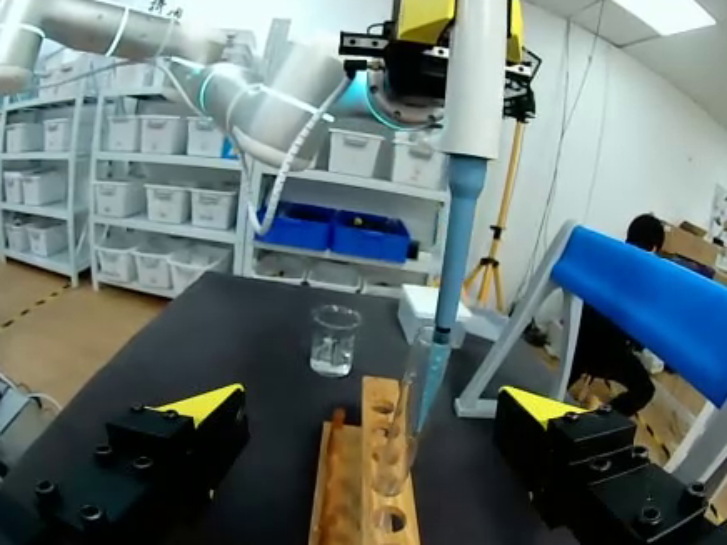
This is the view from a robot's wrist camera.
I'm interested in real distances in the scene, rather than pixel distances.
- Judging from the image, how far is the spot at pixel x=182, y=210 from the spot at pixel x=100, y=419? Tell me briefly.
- 188 cm
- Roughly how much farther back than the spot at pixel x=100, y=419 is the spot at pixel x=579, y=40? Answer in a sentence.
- My estimate is 170 cm.
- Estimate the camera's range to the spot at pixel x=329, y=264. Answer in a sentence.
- The depth is 222 cm.
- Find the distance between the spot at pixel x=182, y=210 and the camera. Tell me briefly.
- Maybe 190 cm.
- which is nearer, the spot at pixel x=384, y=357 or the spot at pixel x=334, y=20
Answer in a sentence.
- The spot at pixel x=384, y=357 is in front.
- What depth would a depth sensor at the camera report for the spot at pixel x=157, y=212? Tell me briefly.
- 188 cm from the camera.
